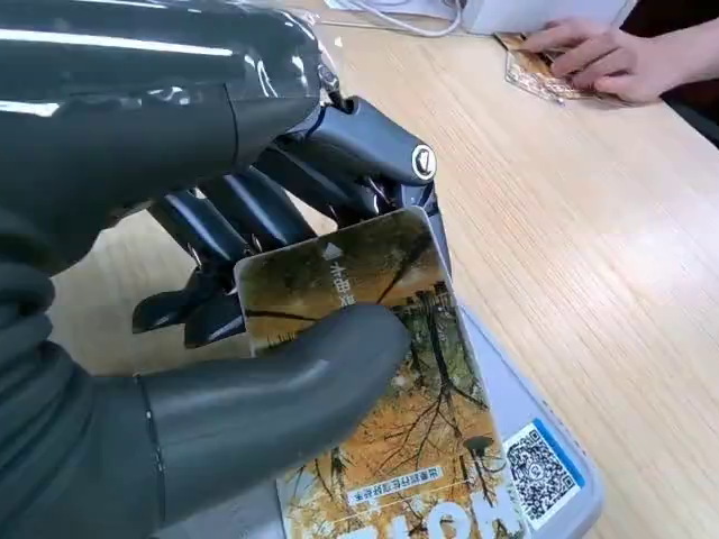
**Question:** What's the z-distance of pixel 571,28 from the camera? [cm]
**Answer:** That's 41.6 centimetres.

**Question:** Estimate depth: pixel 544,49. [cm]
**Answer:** Roughly 42.7 centimetres from the viewpoint.

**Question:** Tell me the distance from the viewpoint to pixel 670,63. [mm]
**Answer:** Estimated at 415 millimetres.

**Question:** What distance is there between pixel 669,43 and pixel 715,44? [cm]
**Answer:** Just about 5.4 centimetres.

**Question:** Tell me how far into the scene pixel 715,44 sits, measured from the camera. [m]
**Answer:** Pixel 715,44 sits about 0.427 metres away.

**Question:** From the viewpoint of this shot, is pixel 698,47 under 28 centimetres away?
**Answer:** Nope.

